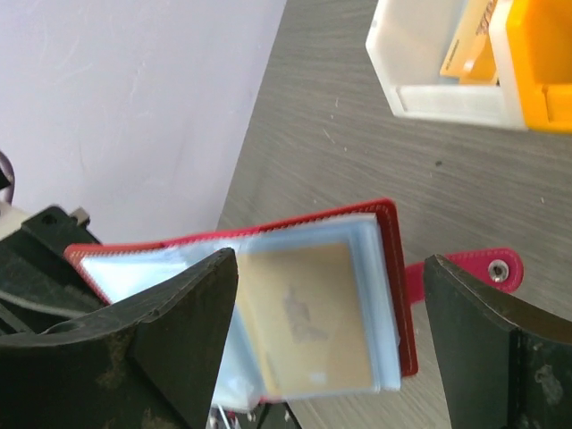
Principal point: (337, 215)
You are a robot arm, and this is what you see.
<question>where's the tan card relative to the fingertips? xyz in inches, axes x right, y down, z forward</question>
<answer>(-0.5, 1.0, 0.9)</answer>
